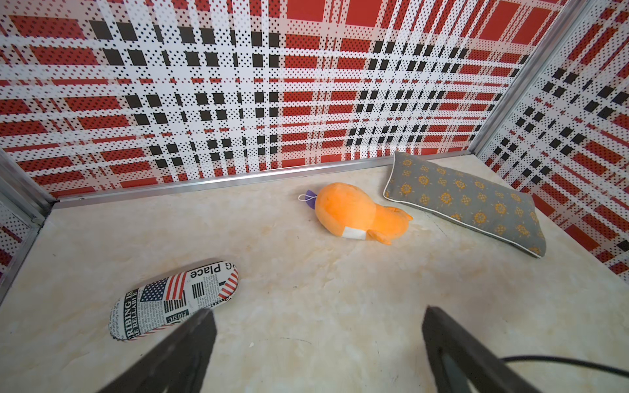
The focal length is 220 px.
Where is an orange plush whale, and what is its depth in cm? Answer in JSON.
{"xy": [350, 215], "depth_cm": 40.2}
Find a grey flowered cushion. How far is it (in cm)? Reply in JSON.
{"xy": [486, 206], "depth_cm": 51.2}
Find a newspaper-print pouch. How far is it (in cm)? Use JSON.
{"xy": [162, 303], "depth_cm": 30.6}
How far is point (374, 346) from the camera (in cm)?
33.8
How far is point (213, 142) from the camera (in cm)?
50.3
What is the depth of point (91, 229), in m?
0.40
